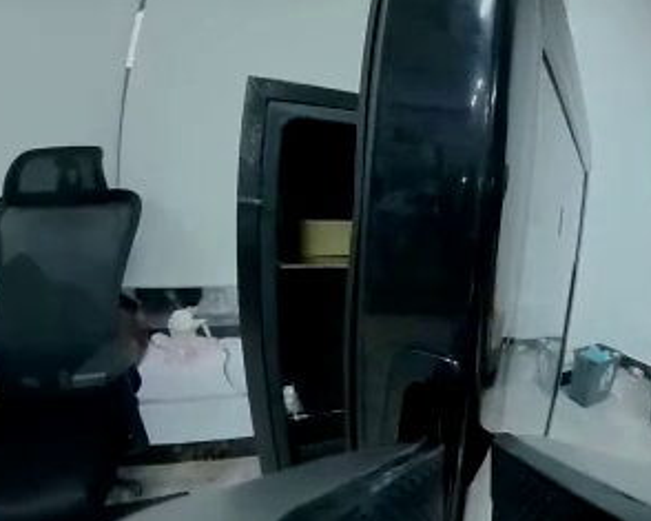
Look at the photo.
### how far away is the spot at pixel [215, 309] from the camera in this shot
Give it in centimetres.
151.2

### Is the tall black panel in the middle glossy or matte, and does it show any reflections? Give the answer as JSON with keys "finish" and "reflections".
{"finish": "glossy", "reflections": true}

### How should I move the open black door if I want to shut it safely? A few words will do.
Swing it gently, keeping fingers clear.

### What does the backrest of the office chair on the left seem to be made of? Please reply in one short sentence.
It seems to be made of dark mesh fabric.

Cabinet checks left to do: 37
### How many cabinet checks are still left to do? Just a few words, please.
37 checks left

### How far into the scene is the spot at [457, 140], counting from the camera (centimetres)?
8.5

